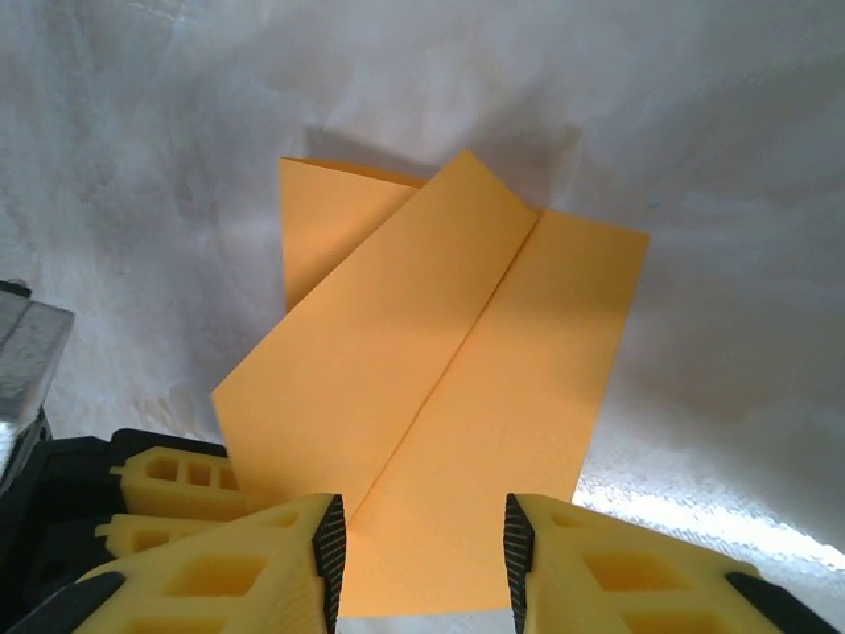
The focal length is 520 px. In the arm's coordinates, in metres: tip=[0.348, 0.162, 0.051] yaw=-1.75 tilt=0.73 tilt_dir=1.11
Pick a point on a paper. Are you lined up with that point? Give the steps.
Paper: pixel (503, 422)
Where the gripper would land if it went straight down: (537, 437)
Error right in the picture ≈ -0.008 m
Error up in the picture ≈ 0.002 m
Picture right, in the arm's axes = (cos(yaw), sin(yaw)) = (cos(-1.75), sin(-1.75)) = (-0.178, -0.984)
Picture up, in the arm's axes = (-sin(yaw), cos(yaw)) = (0.984, -0.178)
Move = error right · picture right + error up · picture up = -0.008 · (-0.178, -0.984) + 0.002 · (0.984, -0.178) = (0.003, 0.008) m
Target = tip + move = (0.348, 0.162) + (0.003, 0.008) = (0.351, 0.170) m
Length of the move = √(0.003² + 0.008²) = 0.009 m
Lined up (within 0.02 m)? 0.009 < 0.02, so yes
